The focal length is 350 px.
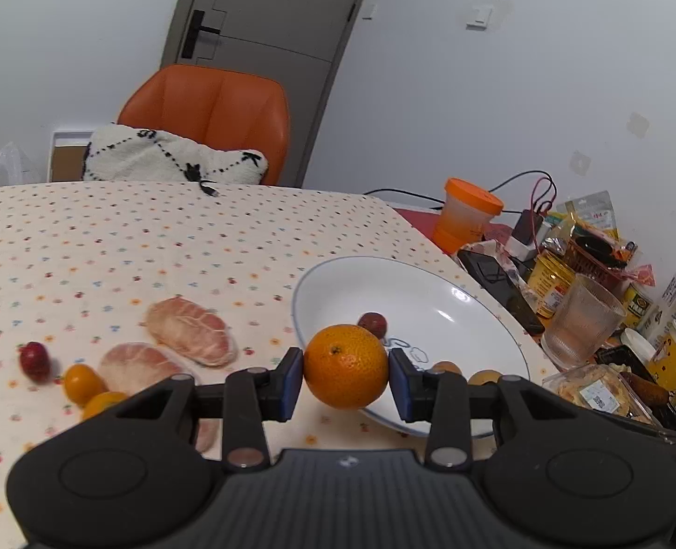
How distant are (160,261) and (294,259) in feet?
0.47

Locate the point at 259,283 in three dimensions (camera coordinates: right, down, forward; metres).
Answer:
(-0.073, 0.009, 0.318)

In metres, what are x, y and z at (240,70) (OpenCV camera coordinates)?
(-0.471, -0.969, 1.401)

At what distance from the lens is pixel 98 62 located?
3.395 feet

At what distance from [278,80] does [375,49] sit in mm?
502

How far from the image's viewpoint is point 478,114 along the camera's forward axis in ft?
3.17

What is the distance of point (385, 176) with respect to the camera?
1.36 meters

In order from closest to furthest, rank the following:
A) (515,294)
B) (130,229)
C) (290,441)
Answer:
(290,441)
(130,229)
(515,294)

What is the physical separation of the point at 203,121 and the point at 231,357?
2.678 ft

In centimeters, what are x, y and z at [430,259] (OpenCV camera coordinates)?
(13.0, -2.2, 47.8)

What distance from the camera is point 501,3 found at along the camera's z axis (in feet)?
2.59

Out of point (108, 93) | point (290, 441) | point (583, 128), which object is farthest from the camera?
point (108, 93)

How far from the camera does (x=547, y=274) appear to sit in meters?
0.43

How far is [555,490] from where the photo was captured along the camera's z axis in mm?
43

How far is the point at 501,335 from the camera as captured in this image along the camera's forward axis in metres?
0.30

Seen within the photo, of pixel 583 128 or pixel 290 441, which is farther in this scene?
pixel 583 128

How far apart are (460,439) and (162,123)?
970mm

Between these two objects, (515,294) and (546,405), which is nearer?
(546,405)

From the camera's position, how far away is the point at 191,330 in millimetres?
223

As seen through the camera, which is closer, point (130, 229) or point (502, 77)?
point (130, 229)

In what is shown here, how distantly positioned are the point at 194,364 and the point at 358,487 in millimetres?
196

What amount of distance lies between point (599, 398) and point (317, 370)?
0.28m

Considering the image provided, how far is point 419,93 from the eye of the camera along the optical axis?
116.5cm
